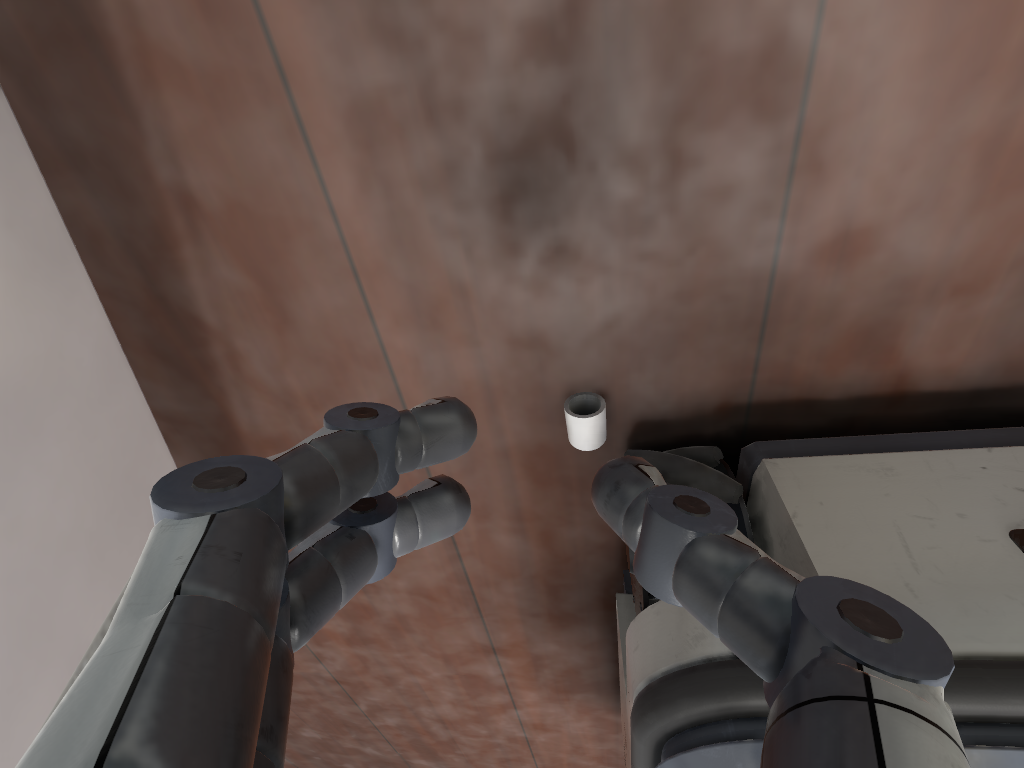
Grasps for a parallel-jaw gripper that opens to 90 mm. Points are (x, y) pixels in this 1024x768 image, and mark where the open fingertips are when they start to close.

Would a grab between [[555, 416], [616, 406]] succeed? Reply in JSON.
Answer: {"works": true}

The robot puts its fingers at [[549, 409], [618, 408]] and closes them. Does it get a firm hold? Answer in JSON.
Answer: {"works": true}

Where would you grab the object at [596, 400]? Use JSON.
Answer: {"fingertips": [[551, 416], [619, 411]]}

